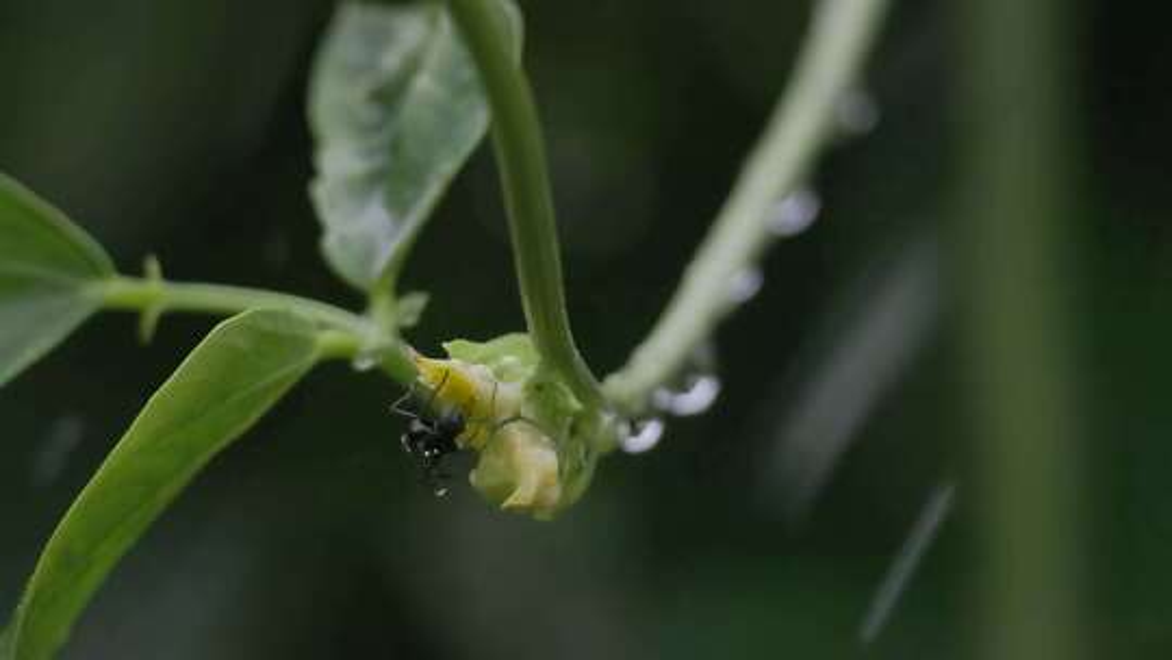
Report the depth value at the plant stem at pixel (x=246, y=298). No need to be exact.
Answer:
approximately 17 centimetres
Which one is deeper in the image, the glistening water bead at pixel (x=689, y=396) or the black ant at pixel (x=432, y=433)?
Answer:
the glistening water bead
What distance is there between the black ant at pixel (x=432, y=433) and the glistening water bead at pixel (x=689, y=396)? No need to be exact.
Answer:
approximately 4 centimetres
